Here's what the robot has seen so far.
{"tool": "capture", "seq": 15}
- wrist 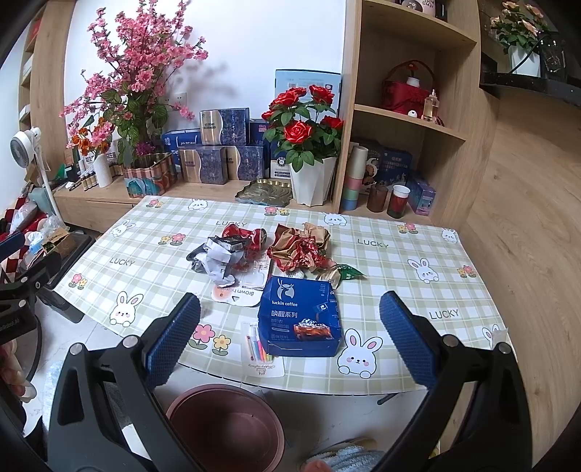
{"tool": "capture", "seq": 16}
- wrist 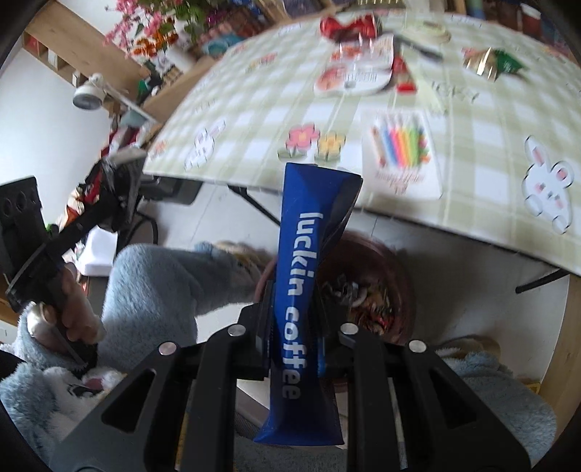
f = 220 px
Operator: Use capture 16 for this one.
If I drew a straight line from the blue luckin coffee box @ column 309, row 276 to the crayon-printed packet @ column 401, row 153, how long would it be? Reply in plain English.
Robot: The straight-line distance between the blue luckin coffee box @ column 309, row 276 and the crayon-printed packet @ column 401, row 153 is 15.4 centimetres.
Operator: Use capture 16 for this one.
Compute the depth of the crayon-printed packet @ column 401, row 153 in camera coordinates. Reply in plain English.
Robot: Seen from the camera, the crayon-printed packet @ column 401, row 153 lies at a depth of 17.3 centimetres.
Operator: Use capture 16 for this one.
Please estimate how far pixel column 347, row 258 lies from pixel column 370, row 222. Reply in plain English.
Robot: The Euclidean distance from pixel column 347, row 258 to pixel column 370, row 222 measures 29.6 centimetres.
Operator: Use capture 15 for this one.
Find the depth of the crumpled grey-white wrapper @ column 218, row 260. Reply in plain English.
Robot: From where the picture was taken, the crumpled grey-white wrapper @ column 218, row 260 is about 42.6 centimetres away.
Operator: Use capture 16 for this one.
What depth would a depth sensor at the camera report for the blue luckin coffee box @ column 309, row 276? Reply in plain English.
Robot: The camera sees the blue luckin coffee box @ column 309, row 276 at a depth of 8.6 centimetres.
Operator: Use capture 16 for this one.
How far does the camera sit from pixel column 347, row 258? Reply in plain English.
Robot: Looking through the camera, pixel column 347, row 258 is about 43.2 centimetres away.
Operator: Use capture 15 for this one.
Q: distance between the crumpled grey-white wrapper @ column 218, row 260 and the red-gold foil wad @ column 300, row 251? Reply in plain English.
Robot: The straight-line distance between the crumpled grey-white wrapper @ column 218, row 260 and the red-gold foil wad @ column 300, row 251 is 17.2 centimetres.
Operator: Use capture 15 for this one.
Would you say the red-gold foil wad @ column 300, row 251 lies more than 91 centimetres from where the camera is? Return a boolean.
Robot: false
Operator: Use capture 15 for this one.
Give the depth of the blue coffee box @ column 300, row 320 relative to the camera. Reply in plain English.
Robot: The depth of the blue coffee box @ column 300, row 320 is 37.6 centimetres.
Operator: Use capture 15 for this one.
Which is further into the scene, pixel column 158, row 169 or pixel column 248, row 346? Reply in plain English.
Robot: From the camera's viewpoint, the farther of pixel column 158, row 169 and pixel column 248, row 346 is pixel column 158, row 169.
